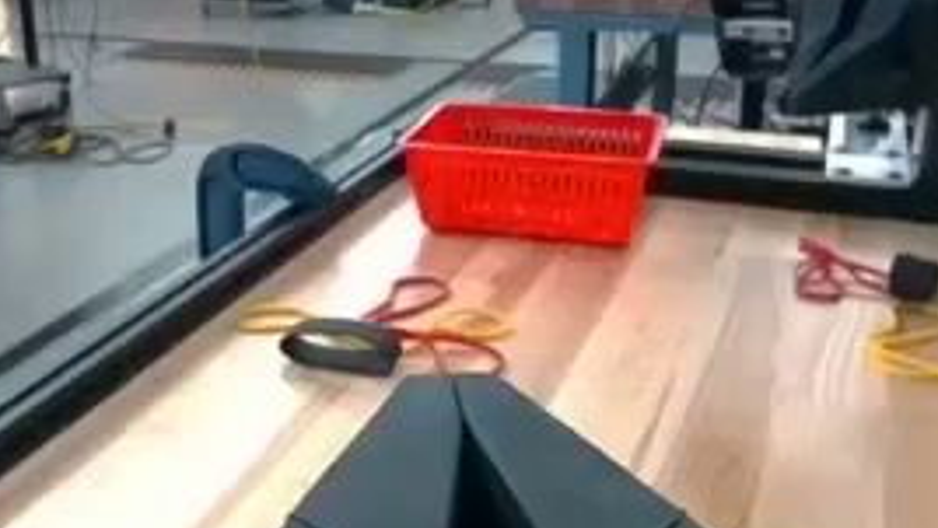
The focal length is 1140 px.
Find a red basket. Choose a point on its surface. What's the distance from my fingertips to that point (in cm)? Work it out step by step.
Where the fingertips would meet: at (462, 432), depth ≈ 11.0 cm
Red basket: at (526, 169), depth ≈ 66.0 cm
Ahead = object depth − fingertip depth = 66.0 − 11.0 = 55.0 cm
Right of the fingertips ≈ 8.8 cm
Down from the fingertips ≈ -5.6 cm
Distance = √(ahead² + right² + down²) = √(55.0² + 8.8² + (-5.6)²) = 56.0 cm
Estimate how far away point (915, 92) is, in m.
0.515
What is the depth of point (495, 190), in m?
0.672
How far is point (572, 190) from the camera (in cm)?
65.5
